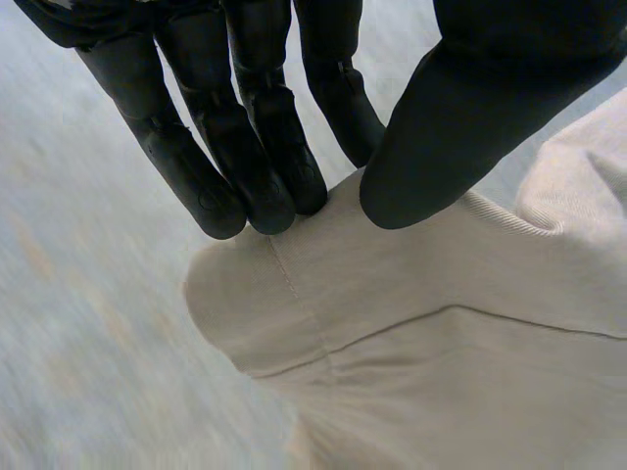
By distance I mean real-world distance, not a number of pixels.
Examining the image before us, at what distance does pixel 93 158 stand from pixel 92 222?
0.345 ft

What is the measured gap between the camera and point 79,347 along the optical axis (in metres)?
0.550

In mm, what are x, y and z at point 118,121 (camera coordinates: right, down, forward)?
(-320, -190, 622)

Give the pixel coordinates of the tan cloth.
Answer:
(421, 363)

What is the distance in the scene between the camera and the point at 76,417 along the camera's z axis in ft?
1.748

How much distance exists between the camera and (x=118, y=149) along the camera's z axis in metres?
0.613

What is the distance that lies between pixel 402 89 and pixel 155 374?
65.4 centimetres

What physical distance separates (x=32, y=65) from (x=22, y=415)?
0.533 meters

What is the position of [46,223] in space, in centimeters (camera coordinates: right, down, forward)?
(-40.3, -2.2, 57.3)

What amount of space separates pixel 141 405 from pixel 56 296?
0.203m

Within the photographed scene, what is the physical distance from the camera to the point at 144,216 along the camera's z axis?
602 mm

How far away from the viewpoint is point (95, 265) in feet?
1.885

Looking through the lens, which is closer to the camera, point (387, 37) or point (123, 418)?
point (123, 418)

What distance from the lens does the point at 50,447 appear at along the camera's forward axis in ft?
1.708

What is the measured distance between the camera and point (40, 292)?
1.816ft

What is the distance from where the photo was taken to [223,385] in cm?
57.7
